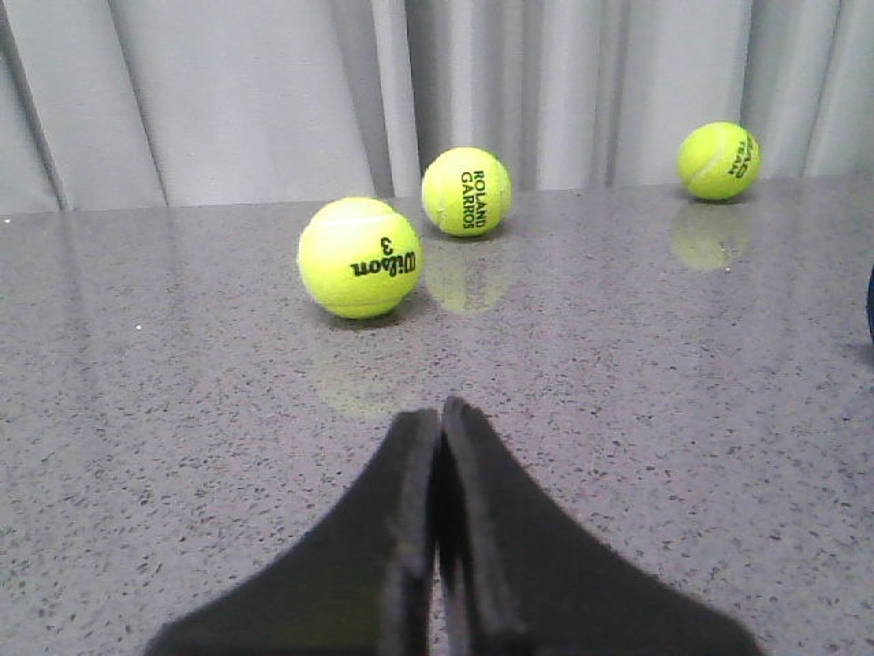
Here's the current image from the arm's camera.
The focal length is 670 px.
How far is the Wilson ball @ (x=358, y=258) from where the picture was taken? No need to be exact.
~35 centimeters

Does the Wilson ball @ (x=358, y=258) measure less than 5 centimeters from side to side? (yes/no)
No

